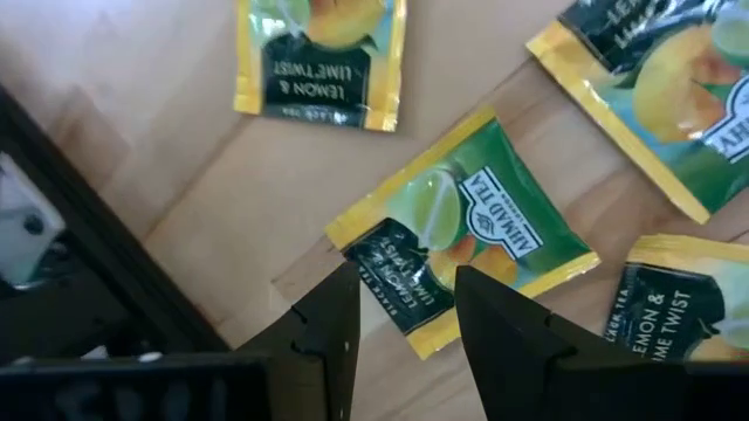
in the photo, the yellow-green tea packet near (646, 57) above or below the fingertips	Above
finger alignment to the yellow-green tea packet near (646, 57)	0.073 m right; 0.061 m up
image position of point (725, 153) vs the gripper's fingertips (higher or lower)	Higher
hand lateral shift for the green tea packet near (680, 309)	0.097 m right
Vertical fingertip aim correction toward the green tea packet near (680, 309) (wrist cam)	Down
